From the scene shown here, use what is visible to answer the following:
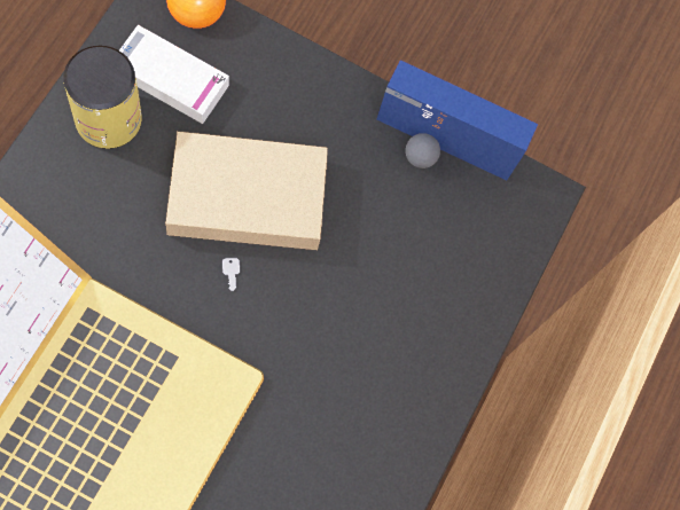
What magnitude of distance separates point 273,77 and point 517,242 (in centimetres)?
34.1

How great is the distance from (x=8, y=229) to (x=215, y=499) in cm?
34.3

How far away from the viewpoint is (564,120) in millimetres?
2180

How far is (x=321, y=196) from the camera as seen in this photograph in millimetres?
1246

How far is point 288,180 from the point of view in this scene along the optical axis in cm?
124.8

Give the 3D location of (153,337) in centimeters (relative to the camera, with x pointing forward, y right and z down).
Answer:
(120.6, -19.8, 8.7)

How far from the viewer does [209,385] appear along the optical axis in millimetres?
1196

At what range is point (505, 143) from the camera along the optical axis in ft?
4.071

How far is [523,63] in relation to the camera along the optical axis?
7.248ft

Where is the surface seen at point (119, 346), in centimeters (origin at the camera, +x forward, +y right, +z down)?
(119.8, -23.1, 9.6)

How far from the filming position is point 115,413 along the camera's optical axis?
1176mm

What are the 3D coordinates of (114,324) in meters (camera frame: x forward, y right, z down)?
(1.205, -0.238, 0.074)

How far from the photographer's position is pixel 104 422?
1172 mm

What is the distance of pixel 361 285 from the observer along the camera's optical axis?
1260 millimetres
